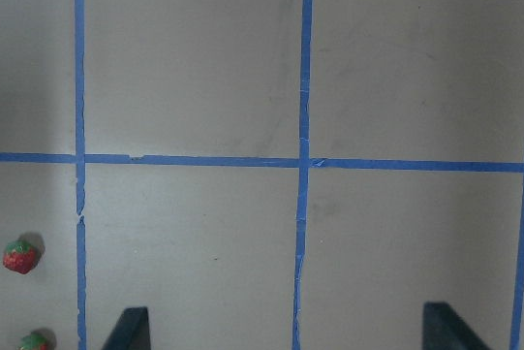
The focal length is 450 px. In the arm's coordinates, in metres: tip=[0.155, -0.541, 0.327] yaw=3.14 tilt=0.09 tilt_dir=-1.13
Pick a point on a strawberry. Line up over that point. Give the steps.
Strawberry: at (20, 256)
Where the gripper would land: (276, 200)
Gap right in the image ≈ -0.272 m
Gap up in the image ≈ -0.052 m
Image right, in the arm's axes = (cos(yaw), sin(yaw)) = (cos(3.14), sin(3.14)) = (-1.000, 0.002)
Image up, in the arm's axes = (-sin(yaw), cos(yaw)) = (-0.002, -1.000)
Move = gap right * image right + gap up * image up = -0.272 * (-1.000, 0.002) + (-0.052) * (-0.002, -1.000) = (0.272, 0.051) m
Goal = tip + move = (0.155, -0.541) + (0.272, 0.051) = (0.427, -0.490) m
Length of the move = sqrt(0.272^2 + 0.051^2) = 0.277 m
Lined up before the move (within 0.02 m)? 0.277 >= 0.02, so no
